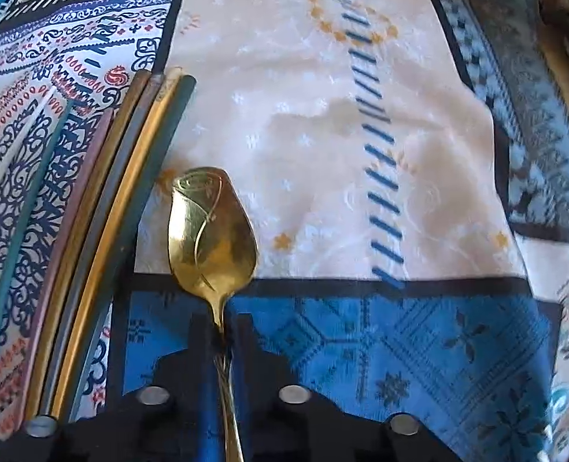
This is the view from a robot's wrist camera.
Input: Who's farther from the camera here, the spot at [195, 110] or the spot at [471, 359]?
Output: My answer is the spot at [195, 110].
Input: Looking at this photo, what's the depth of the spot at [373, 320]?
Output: The camera is 127 mm from the spot at [373, 320].
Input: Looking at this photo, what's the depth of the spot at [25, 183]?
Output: Its depth is about 142 mm.
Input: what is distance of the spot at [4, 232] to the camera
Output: Around 133 mm.
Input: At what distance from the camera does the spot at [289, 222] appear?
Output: Looks like 137 mm.
